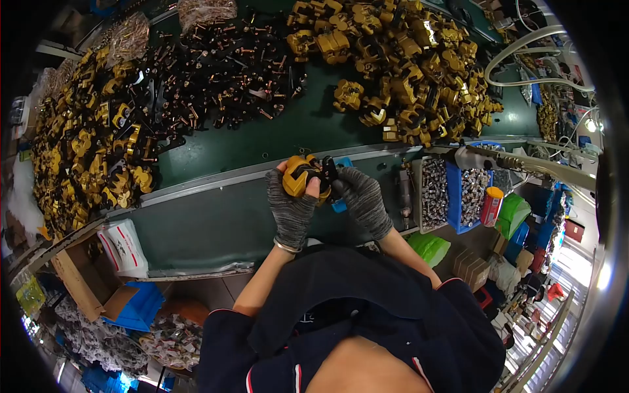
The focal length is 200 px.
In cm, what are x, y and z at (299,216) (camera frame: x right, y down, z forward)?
(-1.0, 2.7, 30.9)

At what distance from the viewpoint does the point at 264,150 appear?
0.512m

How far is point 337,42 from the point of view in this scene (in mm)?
360

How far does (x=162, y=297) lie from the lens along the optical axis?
881 millimetres

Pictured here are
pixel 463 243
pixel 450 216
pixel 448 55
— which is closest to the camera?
pixel 448 55

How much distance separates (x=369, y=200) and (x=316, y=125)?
1.002ft

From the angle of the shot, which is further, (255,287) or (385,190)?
(385,190)

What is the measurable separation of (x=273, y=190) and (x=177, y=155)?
1.186 ft

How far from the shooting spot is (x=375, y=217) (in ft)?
1.032

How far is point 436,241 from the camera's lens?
2.577 feet

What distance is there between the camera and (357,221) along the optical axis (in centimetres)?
33.0

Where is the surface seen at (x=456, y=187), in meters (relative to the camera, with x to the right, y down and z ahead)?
(0.429, -0.034, 0.452)

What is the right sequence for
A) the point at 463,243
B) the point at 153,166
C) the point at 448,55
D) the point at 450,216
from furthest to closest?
the point at 463,243 → the point at 450,216 → the point at 153,166 → the point at 448,55

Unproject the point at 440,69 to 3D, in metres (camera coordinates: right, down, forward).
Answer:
(0.369, -0.358, 0.372)

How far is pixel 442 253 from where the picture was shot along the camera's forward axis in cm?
77.1

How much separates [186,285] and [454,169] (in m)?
2.081

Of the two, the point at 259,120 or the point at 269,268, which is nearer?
the point at 269,268

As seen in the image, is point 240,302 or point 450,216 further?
point 450,216

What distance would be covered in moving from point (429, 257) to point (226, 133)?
3.098 ft

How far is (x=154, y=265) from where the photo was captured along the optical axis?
54.4 centimetres

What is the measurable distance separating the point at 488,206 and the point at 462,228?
0.116 m

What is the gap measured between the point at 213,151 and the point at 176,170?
0.414ft

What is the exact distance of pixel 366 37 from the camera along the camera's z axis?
14.49 inches
